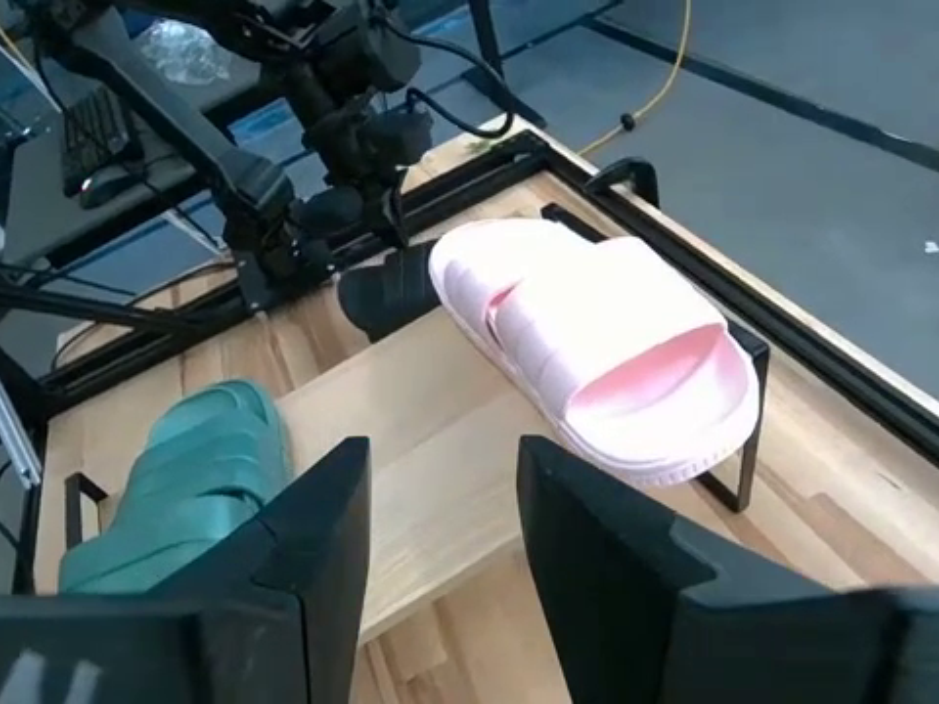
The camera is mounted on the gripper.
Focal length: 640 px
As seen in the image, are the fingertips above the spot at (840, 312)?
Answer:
No.
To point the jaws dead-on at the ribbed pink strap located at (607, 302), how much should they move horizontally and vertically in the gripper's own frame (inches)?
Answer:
Right by 3.8 inches / down by 1.3 inches.
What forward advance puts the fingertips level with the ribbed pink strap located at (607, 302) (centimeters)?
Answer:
21.5 centimeters.
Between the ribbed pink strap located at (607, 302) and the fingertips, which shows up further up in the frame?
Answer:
The ribbed pink strap located at (607, 302).
